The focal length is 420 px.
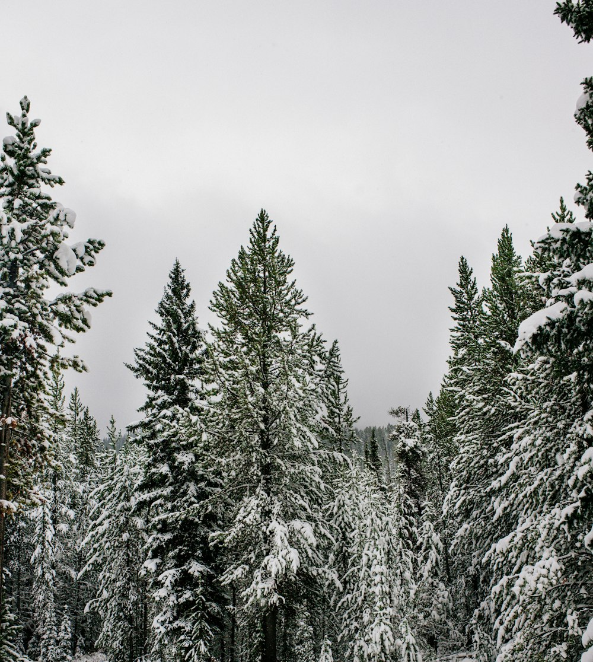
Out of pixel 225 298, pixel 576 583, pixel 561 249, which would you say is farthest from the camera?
pixel 225 298

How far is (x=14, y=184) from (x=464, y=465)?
17813 mm

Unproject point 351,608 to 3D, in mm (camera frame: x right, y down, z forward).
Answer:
(2168, 10980, 16438)

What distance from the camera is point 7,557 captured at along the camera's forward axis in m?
25.9

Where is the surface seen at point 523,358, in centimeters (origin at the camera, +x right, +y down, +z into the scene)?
(362, 44, 664)

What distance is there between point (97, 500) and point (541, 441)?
26977 millimetres

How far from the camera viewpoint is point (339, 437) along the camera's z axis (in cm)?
2342

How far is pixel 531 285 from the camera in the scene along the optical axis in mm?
11422

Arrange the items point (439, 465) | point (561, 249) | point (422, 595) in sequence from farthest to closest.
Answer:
1. point (439, 465)
2. point (422, 595)
3. point (561, 249)

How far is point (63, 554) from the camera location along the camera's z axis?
1177 inches

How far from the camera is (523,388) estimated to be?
34.9 feet

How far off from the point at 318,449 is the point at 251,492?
2636 millimetres

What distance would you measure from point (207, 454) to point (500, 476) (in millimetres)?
11129

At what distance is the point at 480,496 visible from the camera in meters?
16.2

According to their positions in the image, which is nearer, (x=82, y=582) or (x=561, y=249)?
(x=561, y=249)

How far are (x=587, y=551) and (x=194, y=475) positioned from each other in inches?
466

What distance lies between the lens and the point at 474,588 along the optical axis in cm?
2108

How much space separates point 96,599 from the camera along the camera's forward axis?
869 inches

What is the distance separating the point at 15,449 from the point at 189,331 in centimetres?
832

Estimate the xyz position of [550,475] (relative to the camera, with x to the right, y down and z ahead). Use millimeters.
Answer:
(5685, 3230, 9305)

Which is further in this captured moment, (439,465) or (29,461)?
(439,465)

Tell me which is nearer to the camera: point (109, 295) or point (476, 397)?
point (109, 295)

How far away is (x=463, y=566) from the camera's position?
21.5 meters
